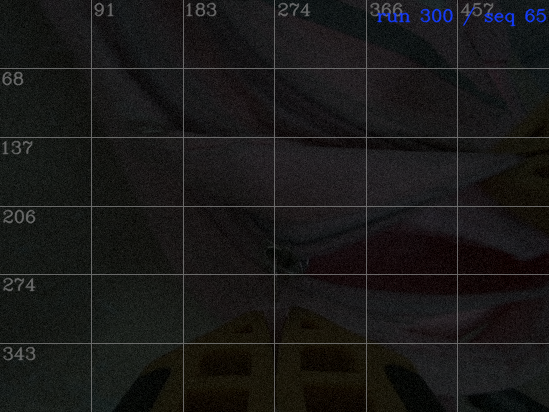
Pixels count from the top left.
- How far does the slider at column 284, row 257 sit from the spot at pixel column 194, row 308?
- about 9.9 centimetres
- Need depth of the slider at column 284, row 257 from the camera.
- about 9.2 centimetres
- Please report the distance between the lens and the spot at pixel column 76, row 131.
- about 17.4 centimetres
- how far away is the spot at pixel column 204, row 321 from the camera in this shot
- about 17.3 centimetres
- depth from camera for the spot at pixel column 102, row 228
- about 16.5 centimetres
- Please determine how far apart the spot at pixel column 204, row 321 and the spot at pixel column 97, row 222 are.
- about 7.3 centimetres
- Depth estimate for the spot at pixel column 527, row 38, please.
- about 48.4 centimetres
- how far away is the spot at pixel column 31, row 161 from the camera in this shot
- about 16.1 centimetres
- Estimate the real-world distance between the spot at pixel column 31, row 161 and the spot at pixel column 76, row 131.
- about 2.6 centimetres
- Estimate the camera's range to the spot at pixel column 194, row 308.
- about 17.3 centimetres
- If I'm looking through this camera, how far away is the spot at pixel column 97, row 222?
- about 16.5 centimetres
